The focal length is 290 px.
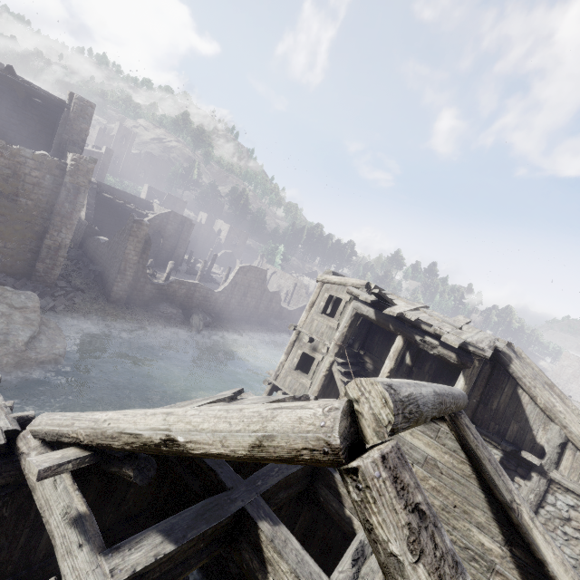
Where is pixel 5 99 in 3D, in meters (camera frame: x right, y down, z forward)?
(-21.61, -14.51, 22.06)

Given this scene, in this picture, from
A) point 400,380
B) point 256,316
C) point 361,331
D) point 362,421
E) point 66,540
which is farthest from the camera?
point 256,316

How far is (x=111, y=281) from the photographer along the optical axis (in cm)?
2373

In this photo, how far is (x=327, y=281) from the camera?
42.7ft

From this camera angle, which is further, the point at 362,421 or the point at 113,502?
the point at 113,502

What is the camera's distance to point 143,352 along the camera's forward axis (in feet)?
67.4

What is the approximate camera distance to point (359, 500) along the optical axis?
1774mm

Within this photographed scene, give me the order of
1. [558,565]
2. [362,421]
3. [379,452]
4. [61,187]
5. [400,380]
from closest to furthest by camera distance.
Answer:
[379,452]
[362,421]
[400,380]
[558,565]
[61,187]

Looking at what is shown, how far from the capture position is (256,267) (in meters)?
34.4

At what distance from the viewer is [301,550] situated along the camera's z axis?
426 centimetres

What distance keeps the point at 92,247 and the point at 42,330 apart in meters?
15.0

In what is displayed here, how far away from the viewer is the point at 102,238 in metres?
27.2

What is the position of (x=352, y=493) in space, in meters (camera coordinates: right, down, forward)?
(0.39, 1.27, 1.80)

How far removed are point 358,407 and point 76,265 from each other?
30.6 metres

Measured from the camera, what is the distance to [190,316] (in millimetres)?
28422

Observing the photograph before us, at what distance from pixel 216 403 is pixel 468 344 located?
773 centimetres

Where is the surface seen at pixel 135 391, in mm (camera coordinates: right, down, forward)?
(-8683, 5729, 16297)

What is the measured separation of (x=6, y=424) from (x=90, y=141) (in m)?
95.6

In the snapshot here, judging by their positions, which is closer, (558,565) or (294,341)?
(558,565)

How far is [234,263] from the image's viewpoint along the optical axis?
188ft

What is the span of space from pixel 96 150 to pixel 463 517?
6150 cm

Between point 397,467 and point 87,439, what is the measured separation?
3.55m

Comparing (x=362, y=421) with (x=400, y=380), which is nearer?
(x=362, y=421)
